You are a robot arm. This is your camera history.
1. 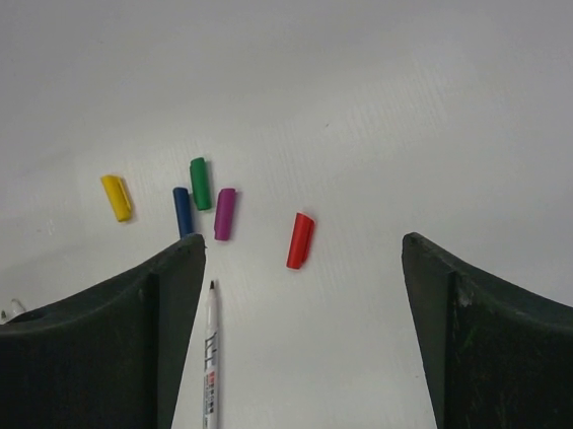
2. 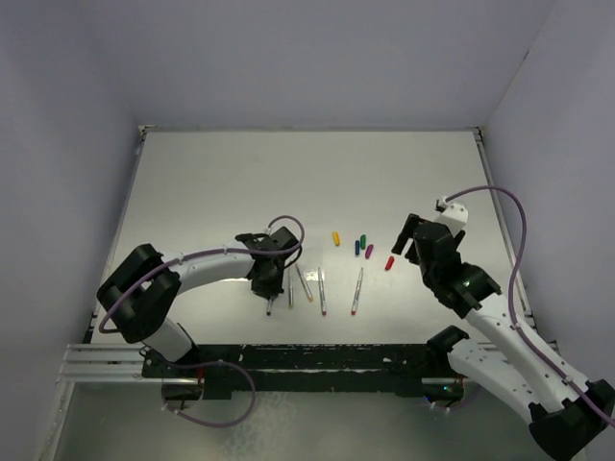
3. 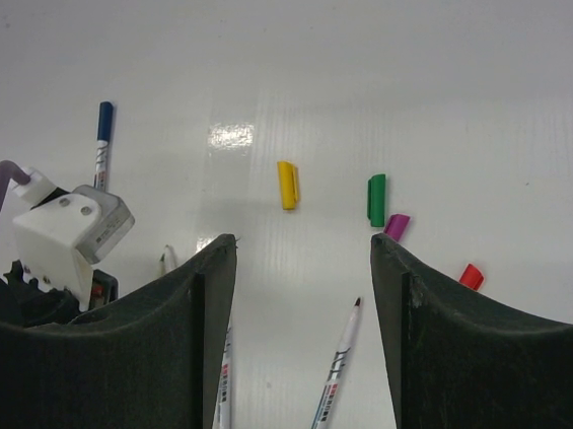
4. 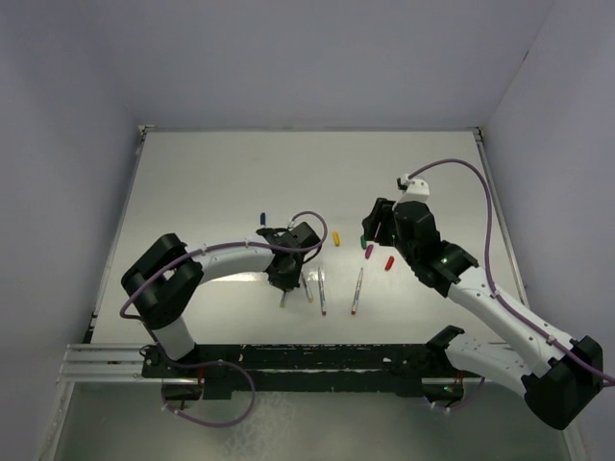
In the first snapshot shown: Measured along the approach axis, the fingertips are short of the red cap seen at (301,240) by 3.2 inches.
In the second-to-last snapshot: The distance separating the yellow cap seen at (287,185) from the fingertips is 7.5 inches.
